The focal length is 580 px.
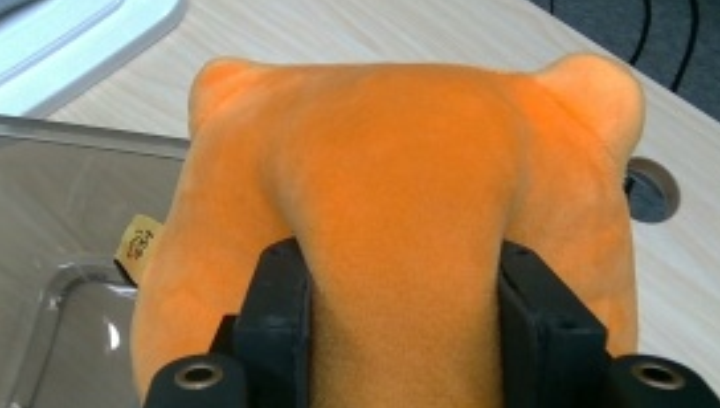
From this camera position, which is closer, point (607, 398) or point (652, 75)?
point (607, 398)

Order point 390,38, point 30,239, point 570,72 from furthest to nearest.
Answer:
point 390,38, point 30,239, point 570,72

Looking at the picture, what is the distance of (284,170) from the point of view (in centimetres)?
10.0

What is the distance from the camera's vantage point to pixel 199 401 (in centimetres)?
6.3

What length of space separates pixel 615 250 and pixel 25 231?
1.147ft

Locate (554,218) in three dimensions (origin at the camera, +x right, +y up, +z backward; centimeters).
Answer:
(3.6, -0.3, -10.9)

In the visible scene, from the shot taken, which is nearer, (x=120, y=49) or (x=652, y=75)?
(x=120, y=49)

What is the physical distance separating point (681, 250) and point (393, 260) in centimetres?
36.1

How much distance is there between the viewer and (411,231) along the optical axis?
0.086 metres

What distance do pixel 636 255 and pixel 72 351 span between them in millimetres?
354

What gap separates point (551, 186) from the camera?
0.359 ft

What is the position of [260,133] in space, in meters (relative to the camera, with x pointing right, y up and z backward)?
(-0.020, 0.014, -0.118)

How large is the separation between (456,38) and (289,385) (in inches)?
15.85

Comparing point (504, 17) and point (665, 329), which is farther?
point (504, 17)

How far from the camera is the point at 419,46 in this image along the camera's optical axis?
17.08 inches

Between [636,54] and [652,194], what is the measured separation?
39.19 inches

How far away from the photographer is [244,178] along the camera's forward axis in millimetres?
113

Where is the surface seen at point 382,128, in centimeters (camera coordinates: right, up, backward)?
(0.4, 1.2, -9.6)

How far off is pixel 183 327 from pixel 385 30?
1.213 feet

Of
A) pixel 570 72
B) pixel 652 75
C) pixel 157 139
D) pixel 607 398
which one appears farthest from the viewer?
pixel 652 75

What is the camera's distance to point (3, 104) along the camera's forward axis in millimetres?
380

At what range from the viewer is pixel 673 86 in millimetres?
1239

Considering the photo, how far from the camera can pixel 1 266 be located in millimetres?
341
